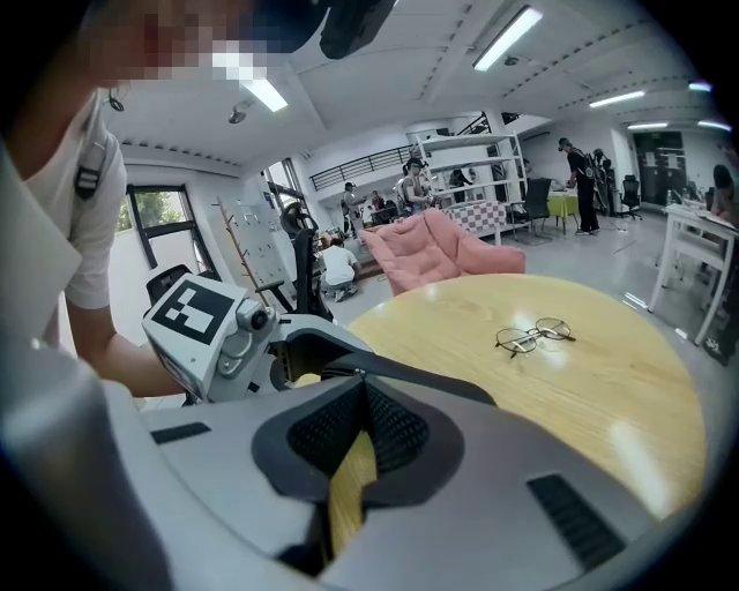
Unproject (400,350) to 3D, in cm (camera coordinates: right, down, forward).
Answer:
(5.6, 10.0, 28.4)

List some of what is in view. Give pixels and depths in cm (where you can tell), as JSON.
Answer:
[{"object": "pink beanbag", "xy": [434, 247], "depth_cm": 112.2}, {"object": "table", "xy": [601, 391]}]

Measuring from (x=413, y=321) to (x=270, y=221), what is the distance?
3660 mm

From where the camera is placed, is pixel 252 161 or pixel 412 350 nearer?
pixel 412 350

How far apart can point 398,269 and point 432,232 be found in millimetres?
451

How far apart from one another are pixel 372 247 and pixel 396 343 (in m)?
0.728

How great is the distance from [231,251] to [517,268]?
333.5 centimetres

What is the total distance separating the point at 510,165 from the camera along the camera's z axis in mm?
2394

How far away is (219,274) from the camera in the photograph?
2.384m

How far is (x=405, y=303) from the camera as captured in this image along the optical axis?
16.10 inches

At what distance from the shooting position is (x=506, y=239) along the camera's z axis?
2571 millimetres

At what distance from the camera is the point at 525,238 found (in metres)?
2.351

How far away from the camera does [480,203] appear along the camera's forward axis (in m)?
1.666

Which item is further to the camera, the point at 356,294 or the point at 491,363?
the point at 356,294

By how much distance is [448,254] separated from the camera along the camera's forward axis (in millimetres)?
1093

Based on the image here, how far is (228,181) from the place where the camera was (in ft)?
7.797

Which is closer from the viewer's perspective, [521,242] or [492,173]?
[521,242]

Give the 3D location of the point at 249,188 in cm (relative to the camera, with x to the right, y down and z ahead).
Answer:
(-253.0, -222.4, 301.7)
